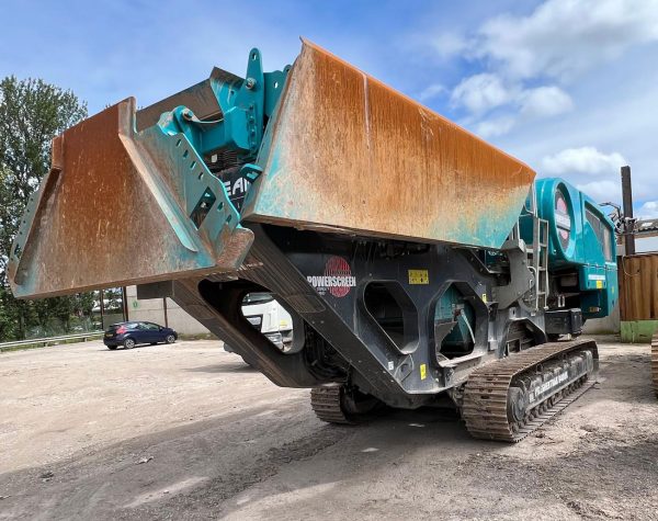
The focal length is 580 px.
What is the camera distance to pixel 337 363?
17.4ft

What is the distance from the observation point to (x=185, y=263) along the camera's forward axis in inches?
117

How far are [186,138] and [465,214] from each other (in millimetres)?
2577

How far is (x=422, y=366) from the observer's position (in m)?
4.97

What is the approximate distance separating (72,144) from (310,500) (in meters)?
2.98

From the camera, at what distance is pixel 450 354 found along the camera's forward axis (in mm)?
6184

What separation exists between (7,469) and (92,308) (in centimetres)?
4304

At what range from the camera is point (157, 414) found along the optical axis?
8.40m

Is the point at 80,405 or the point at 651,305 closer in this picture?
the point at 80,405

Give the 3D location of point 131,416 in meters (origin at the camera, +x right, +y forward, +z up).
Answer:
(-2.85, 8.41, -2.24)

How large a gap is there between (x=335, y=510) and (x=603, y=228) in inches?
290

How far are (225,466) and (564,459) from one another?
9.69 ft

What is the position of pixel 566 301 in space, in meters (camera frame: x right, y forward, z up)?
(3.68, 9.05, -0.63)

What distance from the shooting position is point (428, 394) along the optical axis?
520cm

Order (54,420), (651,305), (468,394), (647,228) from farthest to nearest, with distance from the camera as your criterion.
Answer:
(647,228) > (651,305) > (54,420) > (468,394)

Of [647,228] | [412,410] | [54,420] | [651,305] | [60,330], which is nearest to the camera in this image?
[412,410]

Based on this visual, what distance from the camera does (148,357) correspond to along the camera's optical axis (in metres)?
19.3

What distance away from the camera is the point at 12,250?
4023 mm

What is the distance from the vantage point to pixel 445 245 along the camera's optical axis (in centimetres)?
488

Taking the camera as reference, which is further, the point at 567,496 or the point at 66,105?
the point at 66,105

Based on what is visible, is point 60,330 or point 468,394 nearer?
point 468,394

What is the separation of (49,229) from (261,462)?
2.84 m

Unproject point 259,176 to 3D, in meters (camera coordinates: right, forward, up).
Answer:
(-0.36, 3.01, 0.43)
